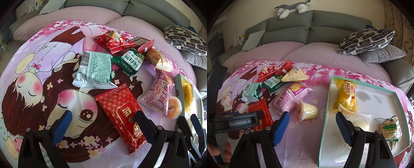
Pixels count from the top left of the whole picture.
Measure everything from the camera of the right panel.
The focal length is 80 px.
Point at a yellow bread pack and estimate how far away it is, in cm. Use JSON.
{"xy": [347, 93], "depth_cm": 15.5}
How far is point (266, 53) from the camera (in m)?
0.52
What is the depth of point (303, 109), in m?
0.14
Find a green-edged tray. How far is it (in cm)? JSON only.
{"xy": [326, 113], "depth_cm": 14.4}
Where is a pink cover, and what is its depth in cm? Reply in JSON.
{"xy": [313, 51], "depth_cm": 45.4}
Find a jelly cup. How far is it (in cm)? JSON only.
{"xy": [306, 111], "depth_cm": 14.7}
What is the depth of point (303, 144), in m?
0.12
